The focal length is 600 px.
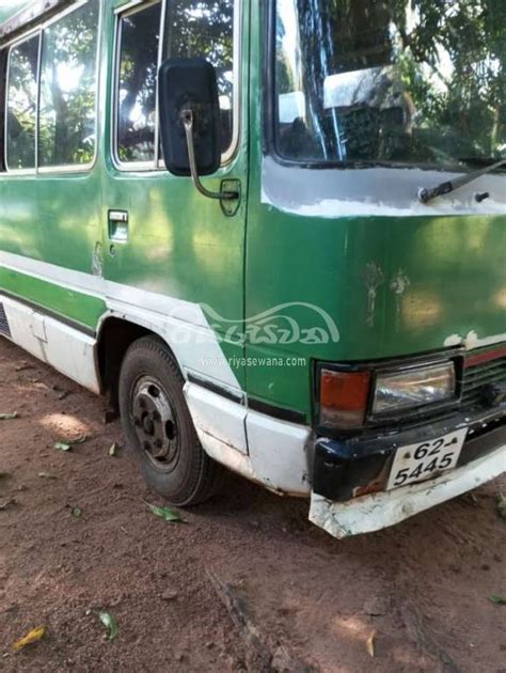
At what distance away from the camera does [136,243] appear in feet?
9.50

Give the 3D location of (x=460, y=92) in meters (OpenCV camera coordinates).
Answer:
(0.80, -0.94, 2.33)

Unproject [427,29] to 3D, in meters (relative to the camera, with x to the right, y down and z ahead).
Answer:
(0.65, -1.14, 2.24)

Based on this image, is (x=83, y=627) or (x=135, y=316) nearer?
(x=83, y=627)

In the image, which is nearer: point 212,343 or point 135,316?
point 212,343

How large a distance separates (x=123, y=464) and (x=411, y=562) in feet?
5.78

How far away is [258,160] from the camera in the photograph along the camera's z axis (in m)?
2.18

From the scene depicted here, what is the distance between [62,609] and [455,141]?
2395 millimetres

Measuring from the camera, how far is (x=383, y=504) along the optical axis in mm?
2361

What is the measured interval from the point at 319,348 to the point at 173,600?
4.08 feet

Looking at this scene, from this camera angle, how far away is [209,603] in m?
2.49

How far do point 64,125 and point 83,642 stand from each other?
269cm

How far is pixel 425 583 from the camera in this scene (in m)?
2.63

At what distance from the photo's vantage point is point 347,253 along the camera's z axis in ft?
6.54

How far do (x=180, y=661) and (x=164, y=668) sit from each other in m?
0.06

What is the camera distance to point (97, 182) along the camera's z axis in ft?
10.3

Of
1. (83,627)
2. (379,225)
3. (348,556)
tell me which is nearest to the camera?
(379,225)

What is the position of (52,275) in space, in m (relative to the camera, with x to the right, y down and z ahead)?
(-1.27, -0.39, 3.84)

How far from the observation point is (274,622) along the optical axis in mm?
2379

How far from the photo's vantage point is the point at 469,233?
2.21m

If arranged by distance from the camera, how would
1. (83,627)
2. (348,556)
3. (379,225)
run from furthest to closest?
(348,556)
(83,627)
(379,225)

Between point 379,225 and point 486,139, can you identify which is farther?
point 486,139

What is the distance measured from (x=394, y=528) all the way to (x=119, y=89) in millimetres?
2555
